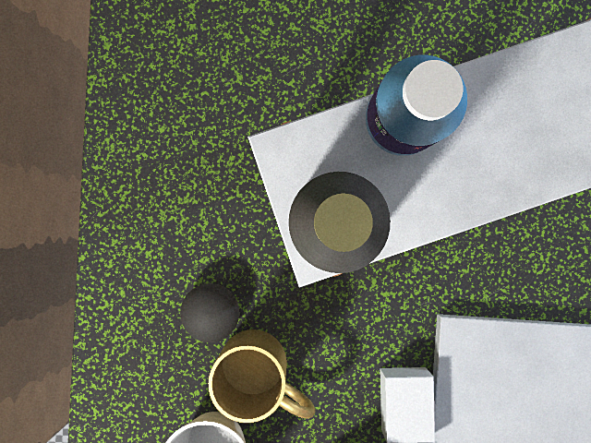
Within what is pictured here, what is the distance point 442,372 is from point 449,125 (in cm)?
41.7

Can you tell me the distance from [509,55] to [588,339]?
37.1 centimetres

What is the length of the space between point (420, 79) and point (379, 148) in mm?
135

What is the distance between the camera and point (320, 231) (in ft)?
1.477

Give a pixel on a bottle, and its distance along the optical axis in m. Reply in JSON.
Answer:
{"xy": [339, 221], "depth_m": 0.450}

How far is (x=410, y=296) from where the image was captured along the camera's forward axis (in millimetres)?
873

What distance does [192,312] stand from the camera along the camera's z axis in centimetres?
82.0

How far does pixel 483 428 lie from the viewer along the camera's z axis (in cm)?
84.8

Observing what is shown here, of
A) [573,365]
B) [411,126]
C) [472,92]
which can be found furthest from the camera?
[573,365]

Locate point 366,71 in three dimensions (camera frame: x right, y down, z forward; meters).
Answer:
(0.070, -0.149, 0.873)

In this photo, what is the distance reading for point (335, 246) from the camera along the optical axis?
0.450 metres

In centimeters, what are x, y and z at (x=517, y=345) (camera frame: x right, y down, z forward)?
(21.5, 12.0, 84.8)

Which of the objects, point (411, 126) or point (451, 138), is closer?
point (411, 126)

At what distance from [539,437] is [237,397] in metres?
0.294

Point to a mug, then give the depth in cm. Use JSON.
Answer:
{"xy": [254, 379], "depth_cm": 87.0}

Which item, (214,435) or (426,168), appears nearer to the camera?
(426,168)

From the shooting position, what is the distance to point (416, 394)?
82.0cm

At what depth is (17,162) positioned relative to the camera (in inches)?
45.40

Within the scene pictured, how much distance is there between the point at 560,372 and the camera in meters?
0.848
